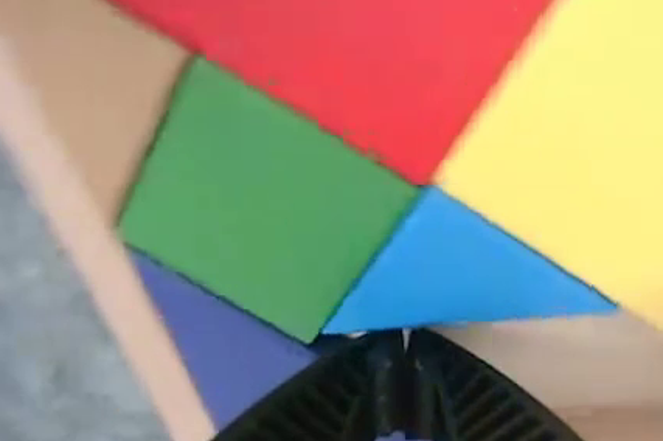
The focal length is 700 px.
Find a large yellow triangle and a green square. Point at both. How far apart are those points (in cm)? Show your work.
Large yellow triangle: pixel (637, 145), depth ≈ 10.9 cm
Green square: pixel (250, 202), depth ≈ 12.1 cm
Difference in the image plane ≈ 6.3 cm
Depth difference = 12.1 - 10.9 = 1.2 cm
Total distance = √(difference in the image plane² + depth difference²) = √(6.3² + 1.2²) = 6.4 cm
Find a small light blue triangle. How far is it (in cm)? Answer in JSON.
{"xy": [447, 266], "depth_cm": 12.3}
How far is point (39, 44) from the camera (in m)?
0.113
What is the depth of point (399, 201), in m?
0.118
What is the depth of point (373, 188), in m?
0.117
